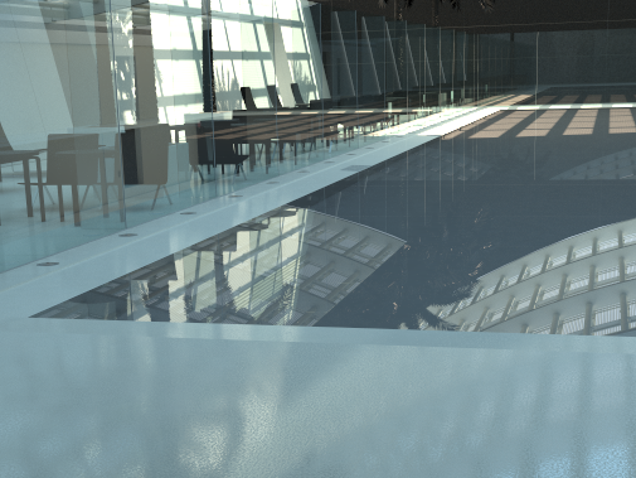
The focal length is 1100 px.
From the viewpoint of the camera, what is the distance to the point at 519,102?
42.2 metres

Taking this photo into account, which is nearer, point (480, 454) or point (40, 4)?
point (480, 454)

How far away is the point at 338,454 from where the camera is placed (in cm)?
451

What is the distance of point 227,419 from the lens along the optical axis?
16.5 feet

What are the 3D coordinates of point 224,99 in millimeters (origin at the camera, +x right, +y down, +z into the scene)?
(-1219, -1799, 14581)

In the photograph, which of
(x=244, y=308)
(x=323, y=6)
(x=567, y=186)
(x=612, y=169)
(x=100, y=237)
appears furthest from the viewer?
(x=323, y=6)

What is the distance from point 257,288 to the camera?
331 inches

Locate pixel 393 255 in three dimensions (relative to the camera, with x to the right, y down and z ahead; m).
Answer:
(0.66, 0.15, 9.73)

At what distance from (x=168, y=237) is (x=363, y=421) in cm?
643

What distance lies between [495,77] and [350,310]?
35952mm

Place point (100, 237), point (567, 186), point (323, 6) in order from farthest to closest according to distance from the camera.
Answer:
point (323, 6), point (567, 186), point (100, 237)

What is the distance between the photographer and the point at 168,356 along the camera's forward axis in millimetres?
6222

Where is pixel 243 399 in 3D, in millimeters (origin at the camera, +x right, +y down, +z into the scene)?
(-366, 787, 5344)

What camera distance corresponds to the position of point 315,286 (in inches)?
330

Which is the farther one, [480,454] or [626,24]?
[626,24]

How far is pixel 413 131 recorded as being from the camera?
91.1ft

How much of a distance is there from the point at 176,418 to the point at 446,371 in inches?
59.4

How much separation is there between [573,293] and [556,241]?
2.41 m

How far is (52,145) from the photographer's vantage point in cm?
1003

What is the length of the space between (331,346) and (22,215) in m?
4.17

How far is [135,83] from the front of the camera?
1181 cm

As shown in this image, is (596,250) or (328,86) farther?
(328,86)

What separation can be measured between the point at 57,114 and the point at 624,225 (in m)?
5.62
